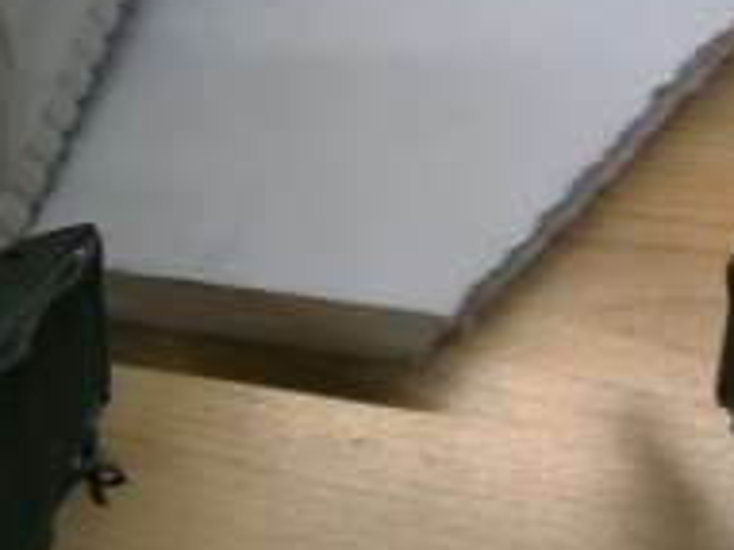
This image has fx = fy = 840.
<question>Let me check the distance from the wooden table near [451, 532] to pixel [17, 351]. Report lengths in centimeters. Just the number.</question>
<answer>6.6</answer>
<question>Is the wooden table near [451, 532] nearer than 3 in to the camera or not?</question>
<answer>No.</answer>
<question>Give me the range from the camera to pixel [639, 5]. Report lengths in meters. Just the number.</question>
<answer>0.130</answer>
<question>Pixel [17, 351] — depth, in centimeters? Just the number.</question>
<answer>6.9</answer>
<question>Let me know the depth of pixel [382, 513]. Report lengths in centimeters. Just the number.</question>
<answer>11.5</answer>
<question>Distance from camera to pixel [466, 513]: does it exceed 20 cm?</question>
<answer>No.</answer>
